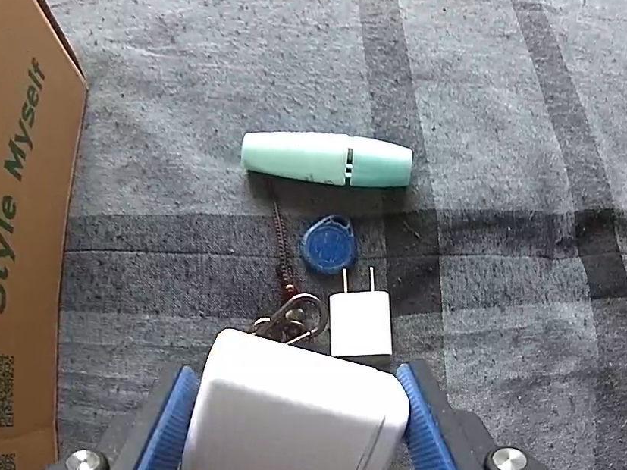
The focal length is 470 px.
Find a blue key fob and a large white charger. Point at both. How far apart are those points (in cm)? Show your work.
Blue key fob: at (328, 245), depth ~ 23.0 cm
Large white charger: at (290, 430), depth ~ 10.0 cm
Difference in the image plane ~ 4.6 cm
Depth difference = 23.0 - 10.0 = 13.0 cm
Distance = sqrt(difference in the image plane**2 + depth difference**2) = sqrt(4.6**2 + 13.0**2) = 13.8 cm
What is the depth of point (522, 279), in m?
0.221
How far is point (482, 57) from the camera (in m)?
0.266
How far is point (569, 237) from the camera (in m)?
0.228
